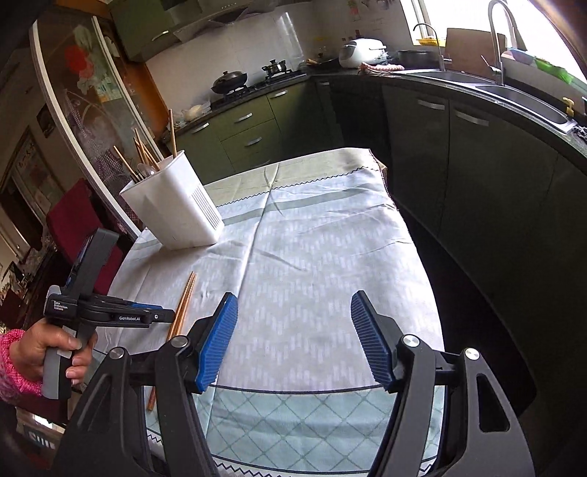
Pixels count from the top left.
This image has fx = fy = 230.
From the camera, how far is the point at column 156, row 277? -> ~36.6 cm
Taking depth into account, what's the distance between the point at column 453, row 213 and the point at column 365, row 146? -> ~75.0 cm
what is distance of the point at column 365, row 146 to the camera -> ~127.9 cm
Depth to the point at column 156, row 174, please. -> ~26.4 cm
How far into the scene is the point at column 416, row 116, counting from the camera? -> ~68.5 cm
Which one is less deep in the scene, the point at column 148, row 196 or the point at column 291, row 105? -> the point at column 148, row 196
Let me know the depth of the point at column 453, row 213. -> ~73.8 cm
